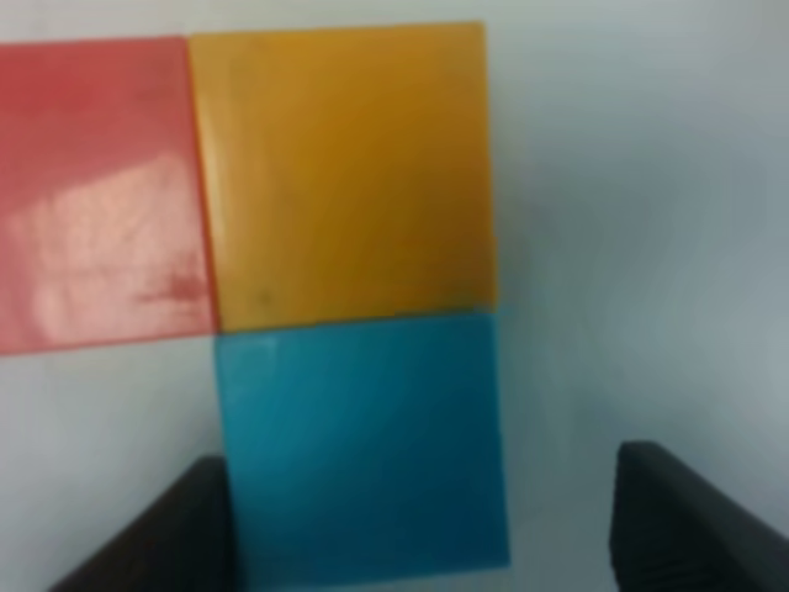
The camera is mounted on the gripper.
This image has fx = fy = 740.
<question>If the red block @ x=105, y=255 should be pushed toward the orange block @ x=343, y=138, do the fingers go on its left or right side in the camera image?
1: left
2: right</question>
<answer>1</answer>
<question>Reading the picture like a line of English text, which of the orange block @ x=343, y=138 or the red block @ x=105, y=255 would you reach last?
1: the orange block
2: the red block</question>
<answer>1</answer>
